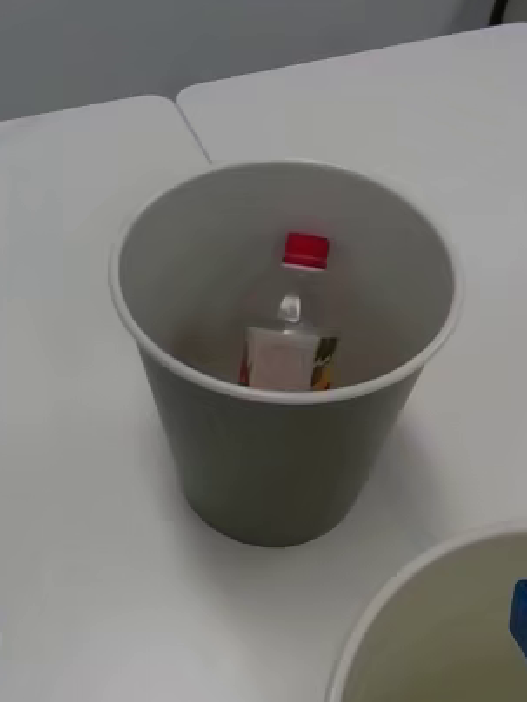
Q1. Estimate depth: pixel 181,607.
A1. Pixel 181,607 sits about 492 millimetres away.

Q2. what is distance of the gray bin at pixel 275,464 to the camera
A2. Its depth is about 407 millimetres.

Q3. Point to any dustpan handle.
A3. I can't tell, because I don't see any dustpan handle.

